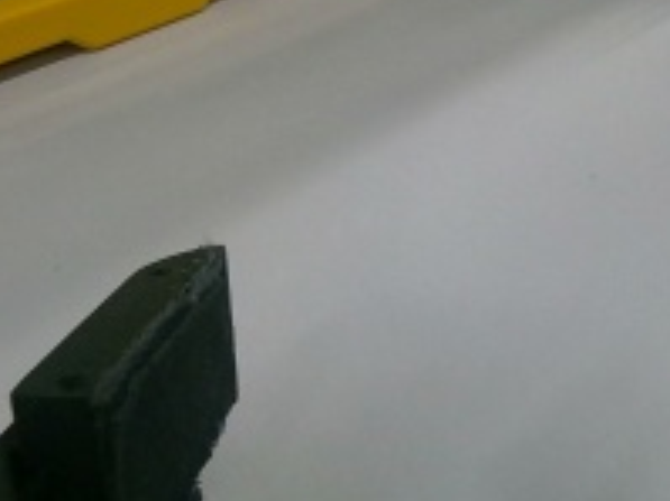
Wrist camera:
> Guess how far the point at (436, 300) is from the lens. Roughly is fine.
200 millimetres
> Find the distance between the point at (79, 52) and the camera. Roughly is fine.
296 millimetres
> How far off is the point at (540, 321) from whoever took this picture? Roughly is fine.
193 millimetres
